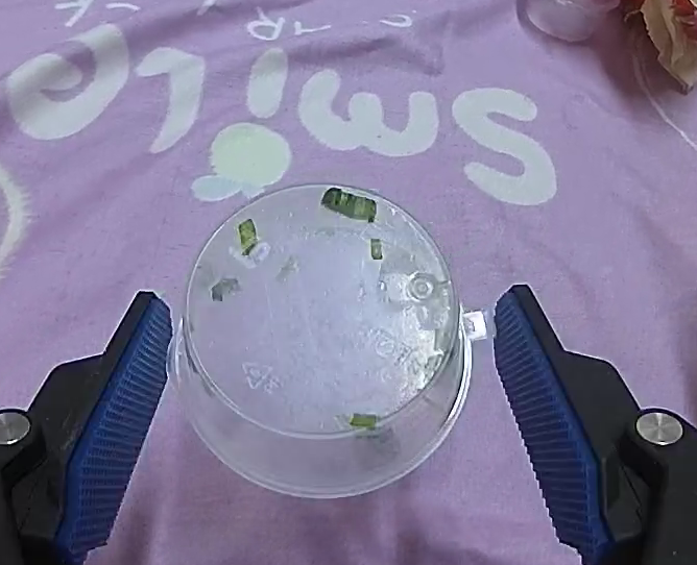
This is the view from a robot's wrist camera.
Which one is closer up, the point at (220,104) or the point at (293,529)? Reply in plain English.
The point at (293,529), I think.
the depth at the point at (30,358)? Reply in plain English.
About 184 millimeters from the camera.
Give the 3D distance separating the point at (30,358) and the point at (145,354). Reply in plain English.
About 100 millimeters apart.
